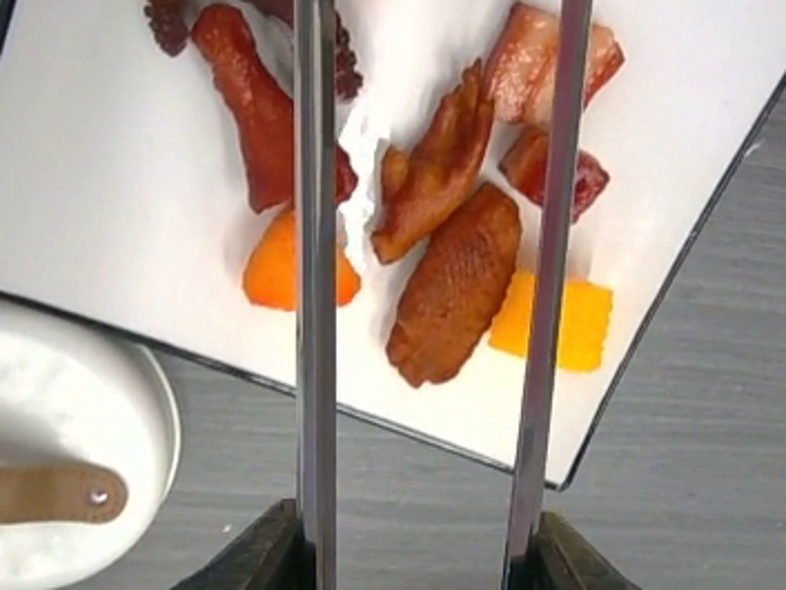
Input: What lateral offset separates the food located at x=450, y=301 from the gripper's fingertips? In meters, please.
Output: Right by 0.010m
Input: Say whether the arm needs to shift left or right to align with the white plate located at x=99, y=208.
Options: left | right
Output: left
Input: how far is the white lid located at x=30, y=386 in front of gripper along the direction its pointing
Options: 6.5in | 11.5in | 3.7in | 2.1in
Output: 3.7in
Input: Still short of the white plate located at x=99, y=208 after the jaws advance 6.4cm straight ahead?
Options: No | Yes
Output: Yes
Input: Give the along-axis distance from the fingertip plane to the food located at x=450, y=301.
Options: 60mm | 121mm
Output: 121mm
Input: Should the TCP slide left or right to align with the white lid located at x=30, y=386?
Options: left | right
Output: left
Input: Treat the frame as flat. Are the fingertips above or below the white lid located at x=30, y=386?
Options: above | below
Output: below
